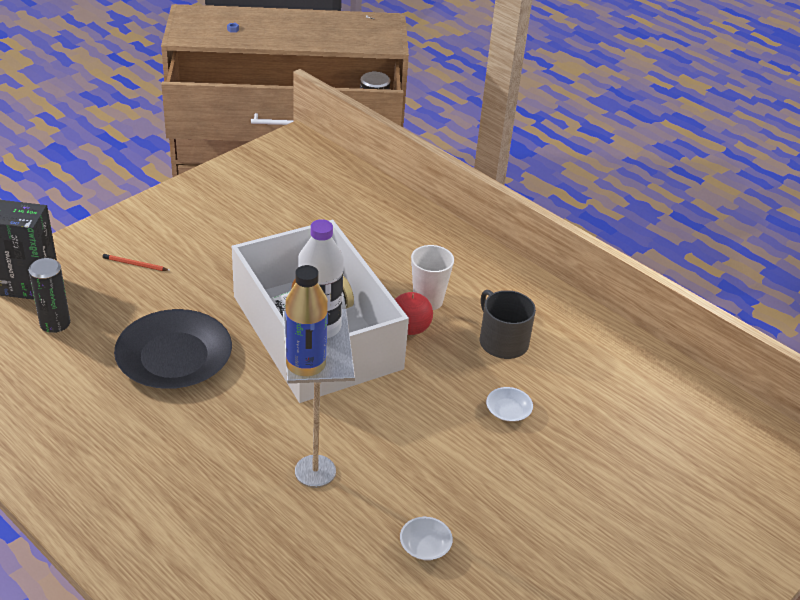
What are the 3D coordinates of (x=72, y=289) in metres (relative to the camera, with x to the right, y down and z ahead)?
(-0.605, -0.019, 2.063)

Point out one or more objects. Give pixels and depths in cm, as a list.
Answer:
- bowl (509,404): 190.3 cm
- can (49,295): 191.1 cm

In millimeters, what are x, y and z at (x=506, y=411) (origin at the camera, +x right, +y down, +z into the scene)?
(180, 189, 1890)

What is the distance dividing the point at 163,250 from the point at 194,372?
0.351 meters

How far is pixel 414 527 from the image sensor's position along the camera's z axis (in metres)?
1.687

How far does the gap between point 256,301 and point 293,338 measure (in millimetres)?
472

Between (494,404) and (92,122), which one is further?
(92,122)

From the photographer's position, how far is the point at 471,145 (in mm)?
4015

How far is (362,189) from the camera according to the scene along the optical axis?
236.1 centimetres

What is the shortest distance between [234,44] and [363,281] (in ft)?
3.320

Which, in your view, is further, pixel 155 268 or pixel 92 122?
pixel 92 122

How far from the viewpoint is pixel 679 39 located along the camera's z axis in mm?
4741

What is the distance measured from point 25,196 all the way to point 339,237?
6.347 ft

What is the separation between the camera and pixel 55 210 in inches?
140.73

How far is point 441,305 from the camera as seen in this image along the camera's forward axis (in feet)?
6.865

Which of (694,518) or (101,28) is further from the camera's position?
(101,28)

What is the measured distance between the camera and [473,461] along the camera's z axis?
180.7 centimetres

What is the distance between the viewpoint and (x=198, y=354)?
6.392 feet
